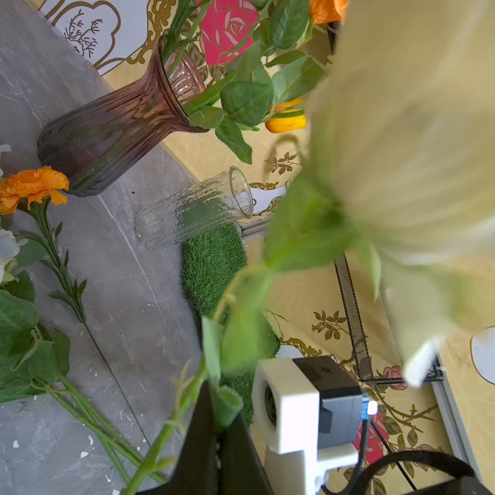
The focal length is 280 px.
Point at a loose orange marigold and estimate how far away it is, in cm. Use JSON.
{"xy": [29, 189], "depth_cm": 28.9}
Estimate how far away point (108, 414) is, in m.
0.357
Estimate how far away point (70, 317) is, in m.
0.348
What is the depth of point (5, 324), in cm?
23.0
